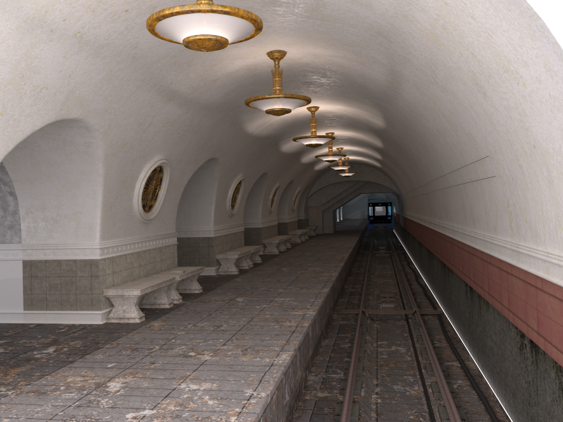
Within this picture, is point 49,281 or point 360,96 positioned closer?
point 49,281

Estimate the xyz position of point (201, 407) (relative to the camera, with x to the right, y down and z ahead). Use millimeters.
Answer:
(-671, 1659, 4778)

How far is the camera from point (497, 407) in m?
7.45

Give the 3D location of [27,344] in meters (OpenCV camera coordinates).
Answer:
(-3.27, 1.72, 7.24)

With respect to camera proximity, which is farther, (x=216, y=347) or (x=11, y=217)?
(x=11, y=217)

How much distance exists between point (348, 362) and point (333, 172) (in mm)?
23505

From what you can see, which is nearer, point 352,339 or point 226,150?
point 352,339

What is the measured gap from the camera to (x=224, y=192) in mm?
15010

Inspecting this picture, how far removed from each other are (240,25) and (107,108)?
10.9 feet

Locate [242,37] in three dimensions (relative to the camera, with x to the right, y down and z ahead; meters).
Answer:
(-0.35, -1.55, 4.98)

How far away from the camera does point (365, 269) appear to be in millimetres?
23067

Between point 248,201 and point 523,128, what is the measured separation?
52.2 ft

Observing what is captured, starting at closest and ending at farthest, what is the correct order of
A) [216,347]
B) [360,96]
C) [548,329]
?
[548,329]
[216,347]
[360,96]

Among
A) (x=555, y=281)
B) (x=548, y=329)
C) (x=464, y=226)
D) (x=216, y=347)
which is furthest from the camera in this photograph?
(x=464, y=226)

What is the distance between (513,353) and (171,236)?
6.89 meters

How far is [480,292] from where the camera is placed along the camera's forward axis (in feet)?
27.3

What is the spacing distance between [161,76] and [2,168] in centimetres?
285

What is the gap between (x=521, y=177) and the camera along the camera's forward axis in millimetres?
5350

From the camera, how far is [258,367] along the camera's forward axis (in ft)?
19.5

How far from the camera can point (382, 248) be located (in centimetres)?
3202

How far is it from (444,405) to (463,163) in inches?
132

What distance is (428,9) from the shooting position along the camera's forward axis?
15.7ft

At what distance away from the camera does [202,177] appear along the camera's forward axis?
45.9 ft
